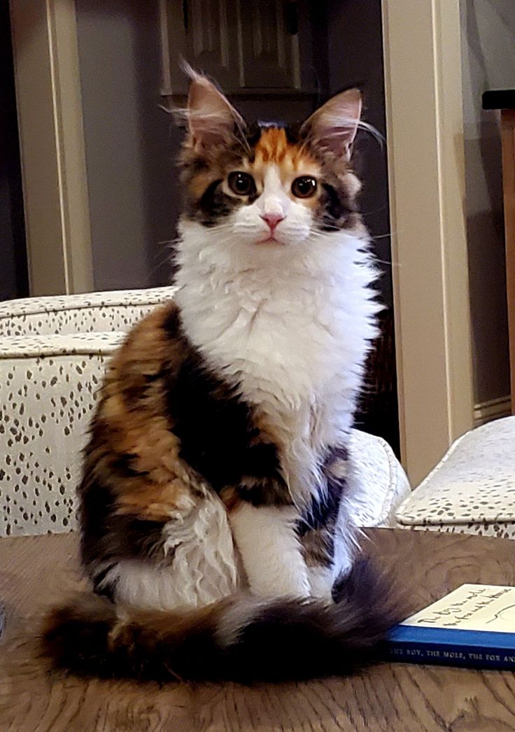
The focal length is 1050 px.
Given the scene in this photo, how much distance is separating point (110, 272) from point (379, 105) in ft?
3.65

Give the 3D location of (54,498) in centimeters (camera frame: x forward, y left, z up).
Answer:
(154, 30, -20)

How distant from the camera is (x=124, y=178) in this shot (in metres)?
3.62

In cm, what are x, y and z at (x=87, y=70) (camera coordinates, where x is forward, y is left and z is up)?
(349, 57, 99)

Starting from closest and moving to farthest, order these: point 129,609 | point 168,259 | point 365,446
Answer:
point 129,609 < point 168,259 < point 365,446

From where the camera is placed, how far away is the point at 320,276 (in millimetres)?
1006

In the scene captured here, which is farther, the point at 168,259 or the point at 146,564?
the point at 168,259

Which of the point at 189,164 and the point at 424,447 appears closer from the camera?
the point at 189,164

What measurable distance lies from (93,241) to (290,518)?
275 cm

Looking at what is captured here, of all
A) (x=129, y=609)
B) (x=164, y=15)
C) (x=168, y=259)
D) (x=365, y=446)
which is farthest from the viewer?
(x=164, y=15)

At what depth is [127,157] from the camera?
3.62 metres

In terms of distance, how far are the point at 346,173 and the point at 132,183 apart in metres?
2.69

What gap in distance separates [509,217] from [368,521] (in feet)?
4.43

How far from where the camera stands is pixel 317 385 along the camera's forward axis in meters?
0.96

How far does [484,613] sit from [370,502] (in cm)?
67

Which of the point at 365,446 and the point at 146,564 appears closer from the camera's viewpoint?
the point at 146,564

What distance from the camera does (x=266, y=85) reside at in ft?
12.4

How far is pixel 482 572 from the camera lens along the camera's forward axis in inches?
41.7

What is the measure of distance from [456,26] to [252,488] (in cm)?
200

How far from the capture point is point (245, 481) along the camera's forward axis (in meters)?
0.92

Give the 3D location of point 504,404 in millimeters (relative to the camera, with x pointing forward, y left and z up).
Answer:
(2855, -674, -106)

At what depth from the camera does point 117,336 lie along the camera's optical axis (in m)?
1.62

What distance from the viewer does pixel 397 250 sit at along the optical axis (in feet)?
8.87
